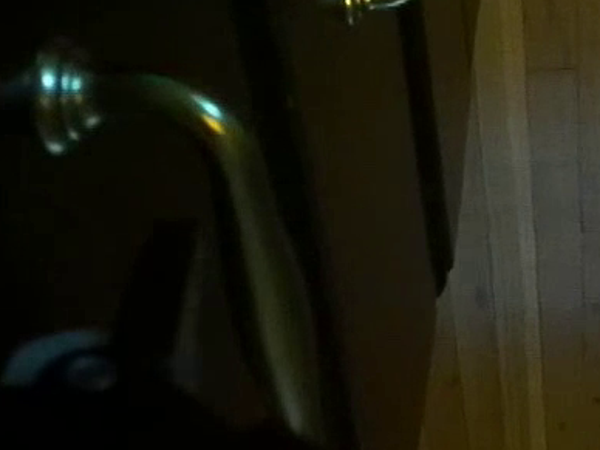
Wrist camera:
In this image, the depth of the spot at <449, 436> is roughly 1.8 m.
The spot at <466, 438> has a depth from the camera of 1.8 m.
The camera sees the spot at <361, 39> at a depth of 0.4 m.
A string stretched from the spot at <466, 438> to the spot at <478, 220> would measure 0.4 m.
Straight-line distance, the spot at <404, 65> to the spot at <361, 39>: 0.1 m.
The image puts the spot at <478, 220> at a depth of 1.6 m.
